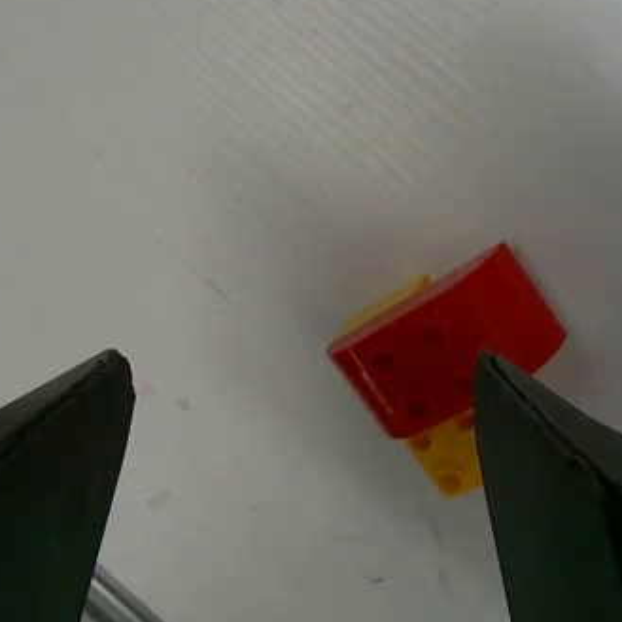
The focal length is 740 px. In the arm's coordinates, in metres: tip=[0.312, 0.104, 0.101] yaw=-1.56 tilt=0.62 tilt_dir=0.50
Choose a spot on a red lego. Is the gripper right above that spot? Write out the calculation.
Red lego: pixel (411, 360)
Going straight down, the gripper lands at: (407, 245)
Gap right in the image ~ 0.011 m
Gap up in the image ~ -0.021 m
Image right, in the arm's axes = (cos(yaw), sin(yaw)) = (cos(-1.56), sin(-1.56)) = (0.011, -1.000)
Image up, in the arm's axes = (-sin(yaw), cos(yaw)) = (1.000, 0.011)
Move = gap right * image right + gap up * image up = 0.011 * (0.011, -1.000) + (-0.021) * (1.000, 0.011) = (-0.021, -0.011) m
New position = tip + move = (0.312, 0.104) + (-0.021, -0.011) = (0.291, 0.093) m
Length of the move = sqrt((-0.021)**2 + (-0.011)**2) = 0.024 m
Lined up (within 0.02 m)? 0.024 >= 0.02, so no
